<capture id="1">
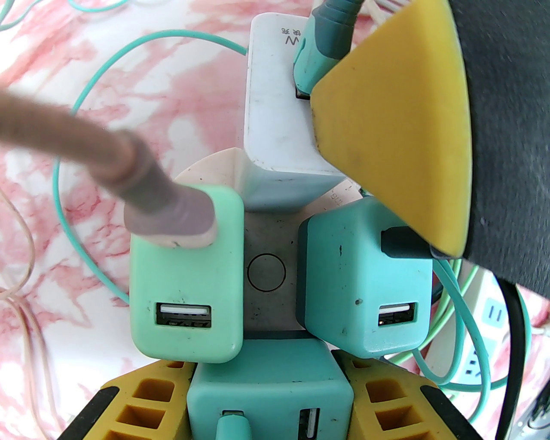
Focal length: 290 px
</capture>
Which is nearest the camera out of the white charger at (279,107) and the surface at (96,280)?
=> white charger at (279,107)
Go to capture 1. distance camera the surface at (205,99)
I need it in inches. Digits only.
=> 5.5
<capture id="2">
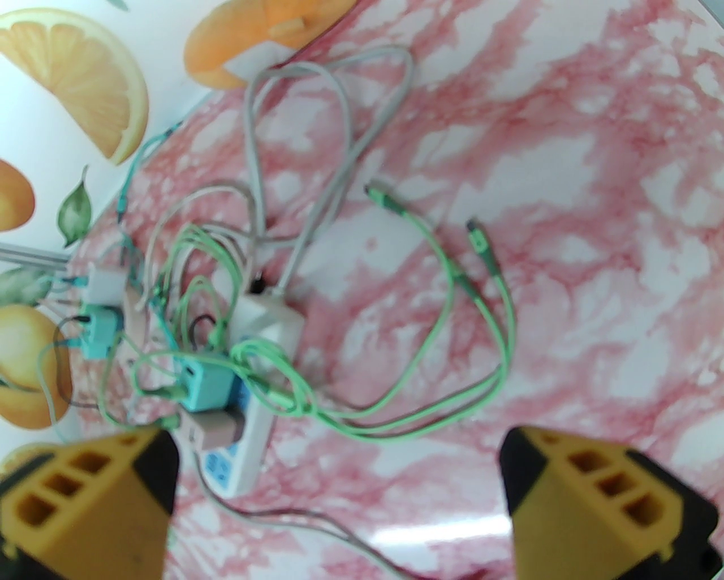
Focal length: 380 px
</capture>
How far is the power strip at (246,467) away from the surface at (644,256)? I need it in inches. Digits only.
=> 13.0
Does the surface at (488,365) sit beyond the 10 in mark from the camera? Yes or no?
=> No
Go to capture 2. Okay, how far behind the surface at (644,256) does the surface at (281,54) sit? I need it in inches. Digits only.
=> 5.7
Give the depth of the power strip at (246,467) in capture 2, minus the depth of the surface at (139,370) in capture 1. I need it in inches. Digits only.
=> 8.3
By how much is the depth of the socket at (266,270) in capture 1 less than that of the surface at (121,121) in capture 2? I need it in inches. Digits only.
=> 13.2
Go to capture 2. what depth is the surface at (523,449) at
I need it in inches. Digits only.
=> 3.1
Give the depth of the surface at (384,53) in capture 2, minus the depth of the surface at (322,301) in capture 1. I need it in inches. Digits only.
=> 7.9
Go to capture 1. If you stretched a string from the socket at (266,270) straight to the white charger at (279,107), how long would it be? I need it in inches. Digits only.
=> 2.3
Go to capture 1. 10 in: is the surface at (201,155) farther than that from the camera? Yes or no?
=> No
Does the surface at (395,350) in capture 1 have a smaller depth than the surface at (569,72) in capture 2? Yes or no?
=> Yes
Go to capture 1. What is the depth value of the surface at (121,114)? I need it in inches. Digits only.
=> 5.1
